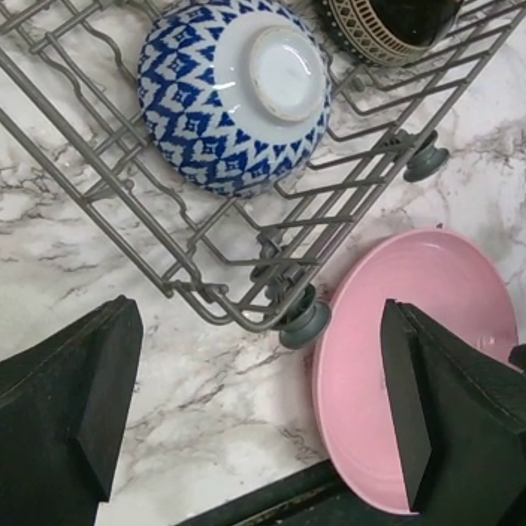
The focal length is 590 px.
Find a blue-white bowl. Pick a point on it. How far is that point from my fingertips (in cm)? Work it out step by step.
Where the fingertips would meet: pixel (259, 316), depth ≈ 14.9 cm
Blue-white bowl: pixel (232, 73), depth ≈ 28.8 cm
Ahead = object depth − fingertip depth = 28.8 − 14.9 = 13.9 cm
Right of the fingertips ≈ -2.0 cm
Down from the fingertips ≈ -10.1 cm
Straight-line distance = √(ahead² + right² + down²) = √(13.9² + (-2.0)² + (-10.1)²) = 17.3 cm
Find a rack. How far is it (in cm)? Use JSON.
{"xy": [44, 2], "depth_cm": 29.6}
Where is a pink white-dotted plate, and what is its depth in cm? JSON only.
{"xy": [432, 271], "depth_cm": 45.3}
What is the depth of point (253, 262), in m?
0.32
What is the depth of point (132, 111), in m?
0.33
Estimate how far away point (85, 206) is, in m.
0.27
